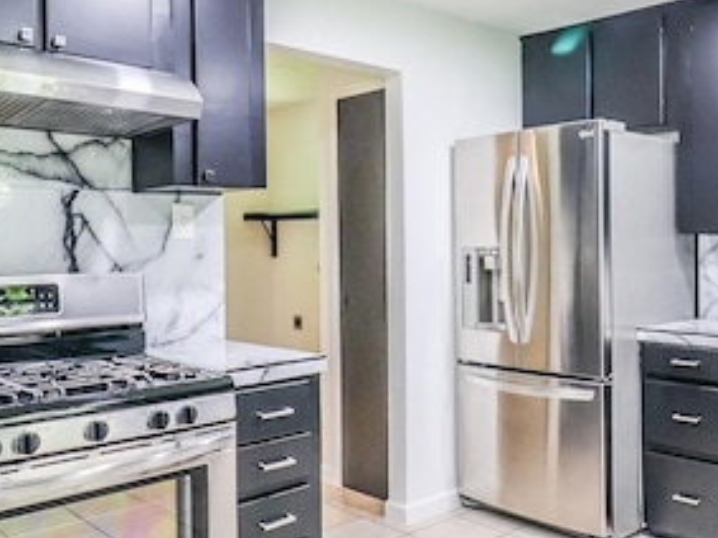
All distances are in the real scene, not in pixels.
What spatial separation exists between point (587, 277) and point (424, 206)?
90cm

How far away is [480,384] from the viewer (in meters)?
3.89

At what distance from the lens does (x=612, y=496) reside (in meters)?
3.45

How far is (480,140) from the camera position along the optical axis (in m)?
3.82

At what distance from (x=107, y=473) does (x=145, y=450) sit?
112 mm

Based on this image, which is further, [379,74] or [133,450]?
[379,74]

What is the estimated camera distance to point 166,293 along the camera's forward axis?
9.80ft

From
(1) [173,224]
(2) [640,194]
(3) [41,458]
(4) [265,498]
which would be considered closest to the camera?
(3) [41,458]

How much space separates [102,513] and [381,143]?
2.33 meters

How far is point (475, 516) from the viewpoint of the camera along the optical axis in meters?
3.95

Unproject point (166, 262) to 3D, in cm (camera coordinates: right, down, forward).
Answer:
(-69, -3, 299)

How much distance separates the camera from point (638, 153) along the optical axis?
11.6ft

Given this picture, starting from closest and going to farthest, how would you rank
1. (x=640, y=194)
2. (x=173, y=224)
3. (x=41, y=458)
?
(x=41, y=458), (x=173, y=224), (x=640, y=194)

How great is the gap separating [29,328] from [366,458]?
2084 mm

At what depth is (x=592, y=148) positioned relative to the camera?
3386mm

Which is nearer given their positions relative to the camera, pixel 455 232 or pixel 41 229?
pixel 41 229

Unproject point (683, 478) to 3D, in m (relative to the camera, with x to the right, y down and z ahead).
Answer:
(1.44, 0.92, 3.42)

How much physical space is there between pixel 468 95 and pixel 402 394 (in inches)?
62.0

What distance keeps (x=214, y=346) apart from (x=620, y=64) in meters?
2.47

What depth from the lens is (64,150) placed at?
2772 mm

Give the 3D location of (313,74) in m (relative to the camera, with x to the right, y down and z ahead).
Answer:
(-0.27, -1.23, 5.09)

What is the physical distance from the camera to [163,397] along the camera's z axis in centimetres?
225

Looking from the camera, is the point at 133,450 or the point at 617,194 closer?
the point at 133,450
